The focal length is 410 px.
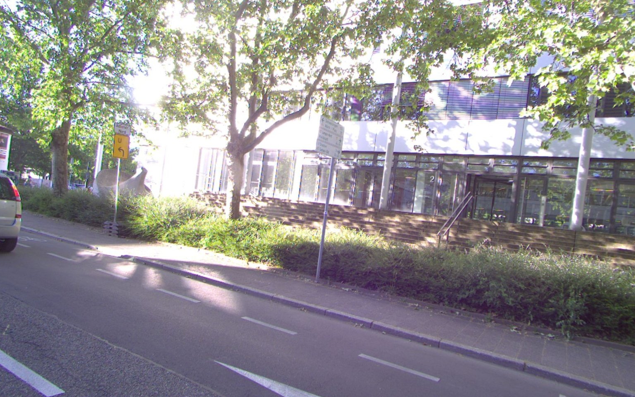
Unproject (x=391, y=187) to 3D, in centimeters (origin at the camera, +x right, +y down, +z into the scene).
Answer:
(411, -56, 2262)

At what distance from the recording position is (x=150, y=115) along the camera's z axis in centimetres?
1943

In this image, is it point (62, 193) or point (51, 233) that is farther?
point (62, 193)

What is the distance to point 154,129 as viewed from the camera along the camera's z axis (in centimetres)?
2063

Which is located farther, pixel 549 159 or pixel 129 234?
pixel 549 159

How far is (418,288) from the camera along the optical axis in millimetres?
8266

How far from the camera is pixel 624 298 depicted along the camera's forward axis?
6498 mm

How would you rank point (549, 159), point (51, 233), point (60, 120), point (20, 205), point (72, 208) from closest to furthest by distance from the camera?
1. point (20, 205)
2. point (51, 233)
3. point (72, 208)
4. point (60, 120)
5. point (549, 159)

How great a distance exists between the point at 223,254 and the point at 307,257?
2719mm

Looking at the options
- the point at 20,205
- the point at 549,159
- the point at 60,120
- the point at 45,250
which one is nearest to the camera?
the point at 20,205

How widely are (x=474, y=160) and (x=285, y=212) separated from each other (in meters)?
12.7

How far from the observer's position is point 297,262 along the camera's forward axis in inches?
388

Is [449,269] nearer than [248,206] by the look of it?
Yes

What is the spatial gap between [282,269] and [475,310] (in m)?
4.60

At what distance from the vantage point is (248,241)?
36.0 ft

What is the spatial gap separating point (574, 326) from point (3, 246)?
1105 cm

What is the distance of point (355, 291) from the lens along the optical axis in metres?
8.83

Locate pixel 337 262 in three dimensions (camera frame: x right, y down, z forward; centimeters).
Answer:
(47, 143, 947)

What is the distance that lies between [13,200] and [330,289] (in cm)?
659

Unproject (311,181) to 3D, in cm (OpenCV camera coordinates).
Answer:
(-35, -108, 2660)

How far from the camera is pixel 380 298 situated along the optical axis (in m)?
8.44

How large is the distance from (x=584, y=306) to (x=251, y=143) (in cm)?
892

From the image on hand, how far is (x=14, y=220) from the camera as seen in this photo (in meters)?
8.16
